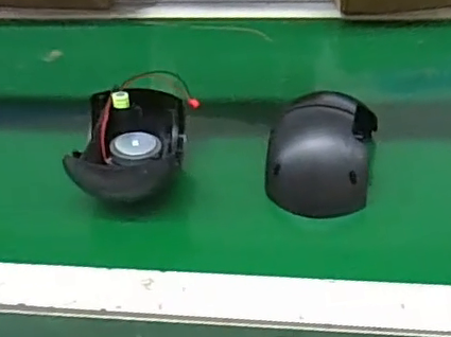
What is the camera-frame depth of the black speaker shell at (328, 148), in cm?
54.8
